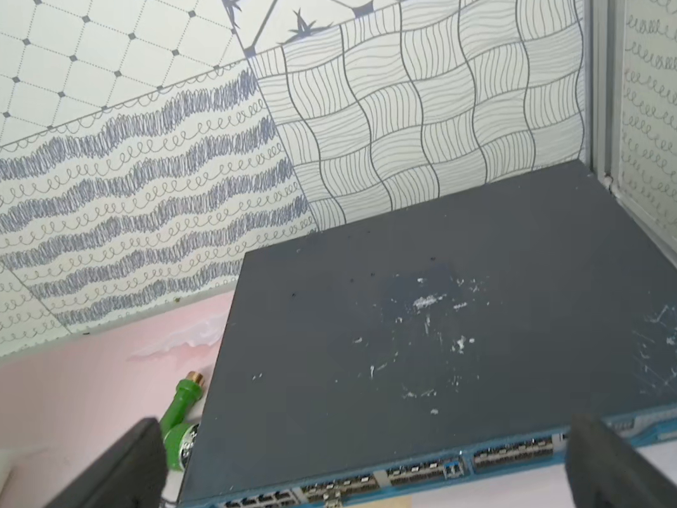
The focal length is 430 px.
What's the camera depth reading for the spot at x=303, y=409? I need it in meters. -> 0.393 metres
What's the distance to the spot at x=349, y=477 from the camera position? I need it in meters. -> 0.349 metres
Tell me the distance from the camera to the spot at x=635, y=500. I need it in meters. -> 0.075 metres
